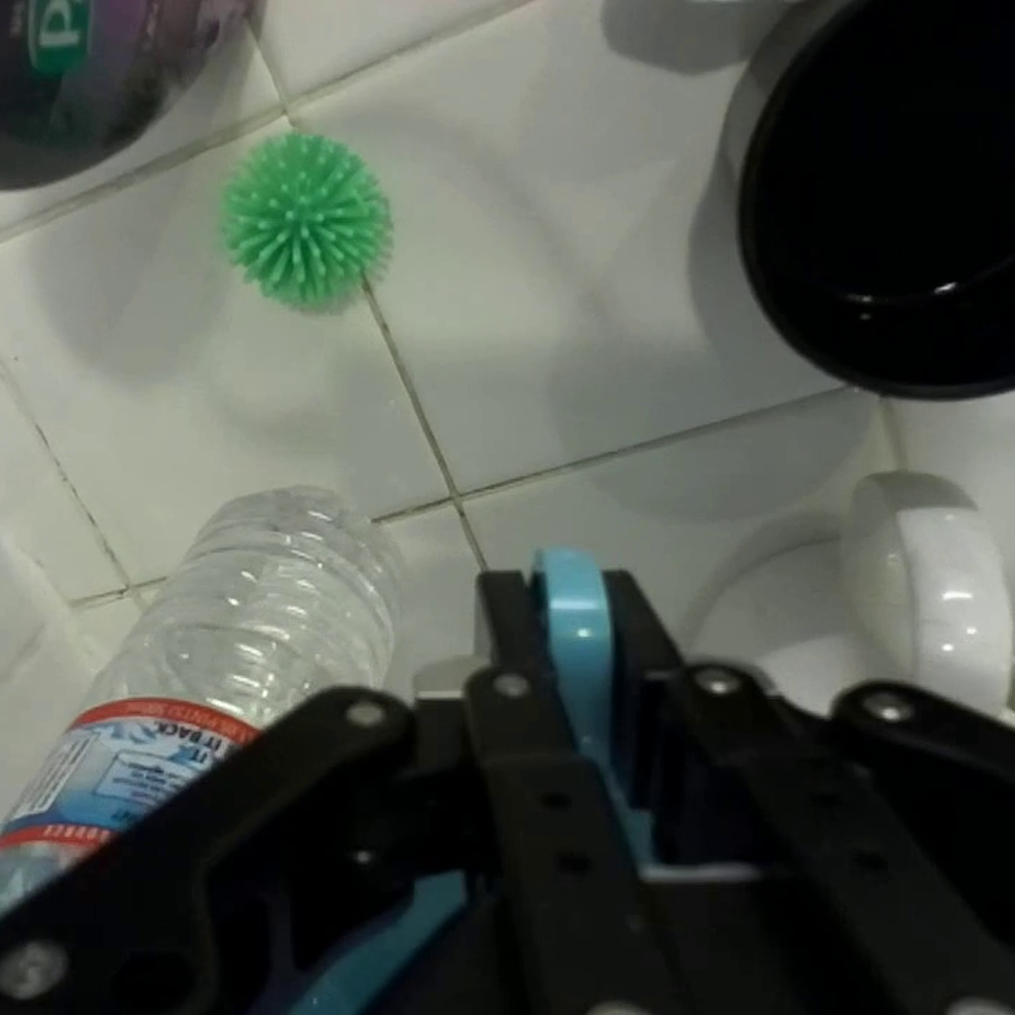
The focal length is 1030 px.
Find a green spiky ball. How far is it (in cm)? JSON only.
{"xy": [306, 217], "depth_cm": 23.1}
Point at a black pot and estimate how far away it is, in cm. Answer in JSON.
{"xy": [976, 199], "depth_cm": 21.7}
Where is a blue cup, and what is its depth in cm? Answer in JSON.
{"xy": [575, 636], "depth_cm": 14.9}
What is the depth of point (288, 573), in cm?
26.5
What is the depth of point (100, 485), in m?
0.314
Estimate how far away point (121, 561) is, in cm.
32.6
